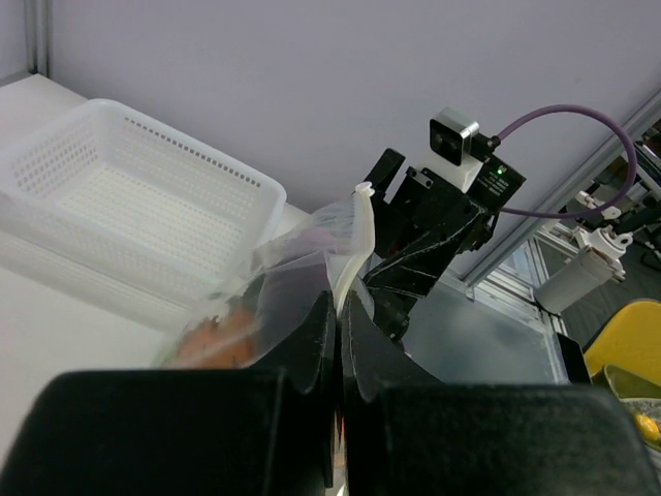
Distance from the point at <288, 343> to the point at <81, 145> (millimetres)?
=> Somewhere around 692 mm.
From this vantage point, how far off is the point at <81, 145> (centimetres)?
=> About 63 cm from the camera.
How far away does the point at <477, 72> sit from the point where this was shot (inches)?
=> Maybe 26 in.
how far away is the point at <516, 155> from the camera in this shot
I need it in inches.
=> It's about 30 in away.
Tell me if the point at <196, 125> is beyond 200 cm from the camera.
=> Nope.
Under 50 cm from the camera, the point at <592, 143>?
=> Nope.
